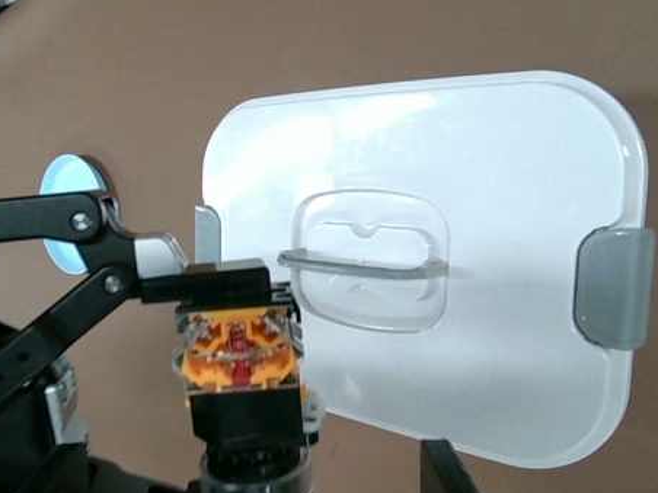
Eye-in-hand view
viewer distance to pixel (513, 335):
34.3 cm
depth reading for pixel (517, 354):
34.3 cm
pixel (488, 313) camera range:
35.0 cm
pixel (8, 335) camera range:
17.2 cm
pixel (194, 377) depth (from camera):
16.6 cm
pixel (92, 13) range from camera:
79.1 cm
